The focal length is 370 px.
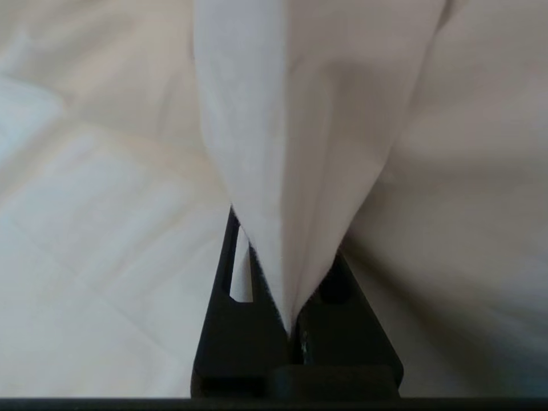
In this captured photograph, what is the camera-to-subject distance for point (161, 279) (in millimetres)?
192

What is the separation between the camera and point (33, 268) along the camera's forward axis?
0.641 ft

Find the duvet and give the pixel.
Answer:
[291,143]

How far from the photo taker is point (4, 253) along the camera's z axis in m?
0.198

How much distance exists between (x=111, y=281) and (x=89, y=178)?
0.063 m

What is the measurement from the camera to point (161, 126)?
0.725ft

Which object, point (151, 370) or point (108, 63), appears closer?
point (151, 370)

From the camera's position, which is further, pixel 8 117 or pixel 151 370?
pixel 8 117

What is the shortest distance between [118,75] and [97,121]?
3.6 cm

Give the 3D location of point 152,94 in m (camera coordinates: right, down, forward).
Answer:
(-0.077, -0.070, 0.228)

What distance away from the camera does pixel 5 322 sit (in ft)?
0.620

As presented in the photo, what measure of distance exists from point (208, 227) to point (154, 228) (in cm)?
3.0

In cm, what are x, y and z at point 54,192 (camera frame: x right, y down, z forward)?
(-13.0, -0.8, 20.8)

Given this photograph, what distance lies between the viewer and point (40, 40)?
0.245 metres

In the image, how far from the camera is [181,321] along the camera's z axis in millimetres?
184

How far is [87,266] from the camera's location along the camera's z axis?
0.640 feet

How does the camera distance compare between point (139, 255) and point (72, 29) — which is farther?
point (72, 29)

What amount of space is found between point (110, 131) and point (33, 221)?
0.228 feet
